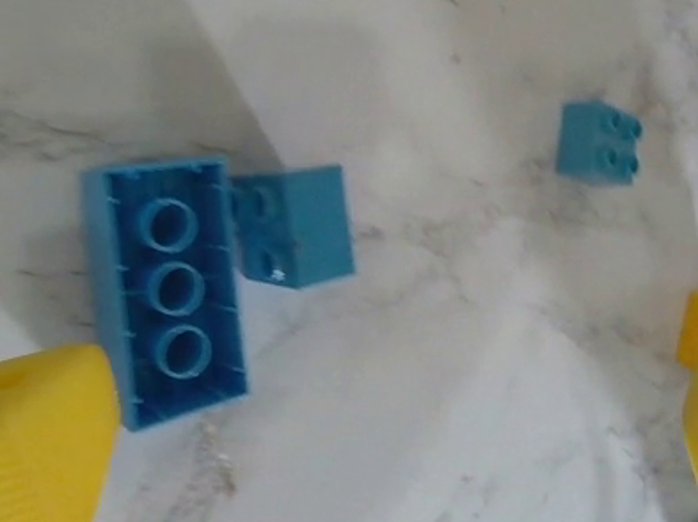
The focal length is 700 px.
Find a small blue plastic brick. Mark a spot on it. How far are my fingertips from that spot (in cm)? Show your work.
Where the fingertips would meet: pixel (400, 386), depth ~ 9.5 cm
Small blue plastic brick: pixel (157, 217), depth ~ 17.3 cm
Ahead = object depth - fingertip depth = 17.3 - 9.5 = 7.8 cm
Right of the fingertips ~ -6.0 cm
Down from the fingertips ~ -1.8 cm
Distance = sqrt(ahead**2 + right**2 + down**2) = sqrt(7.8**2 + (-6.0)**2 + (-1.8)**2) = 10.0 cm
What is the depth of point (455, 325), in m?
0.263
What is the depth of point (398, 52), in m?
0.249
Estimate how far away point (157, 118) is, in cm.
19.3
